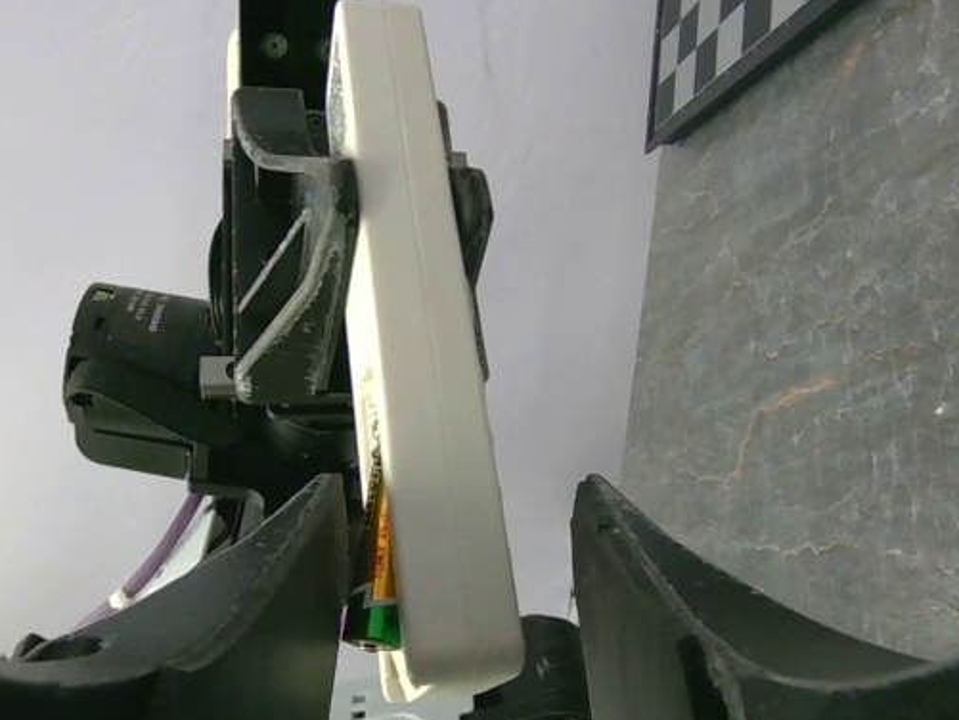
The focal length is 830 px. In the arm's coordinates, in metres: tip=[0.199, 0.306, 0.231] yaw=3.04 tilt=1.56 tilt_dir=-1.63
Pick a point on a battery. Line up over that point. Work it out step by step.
Battery: at (376, 596)
Where the gripper would land: (459, 490)
Gap right in the picture: about 0.000 m
Gap up in the picture: about -0.021 m
Picture right, in the arm's axes = (cos(yaw), sin(yaw)) = (cos(3.04), sin(3.04)) = (-0.995, 0.101)
Picture up, in the arm's axes = (-sin(yaw), cos(yaw)) = (-0.101, -0.995)
Move = gap right * picture right + gap up * picture up = 0.000 * (-0.995, 0.101) + (-0.021) * (-0.101, -0.995) = (0.002, 0.021) m
Target = tip + move = (0.199, 0.306) + (0.002, 0.021) = (0.201, 0.327) m
Length of the move = sqrt(0.002^2 + 0.021^2) = 0.021 m
Lined up to begin with (within 0.02 m)? 0.021 >= 0.02, so no
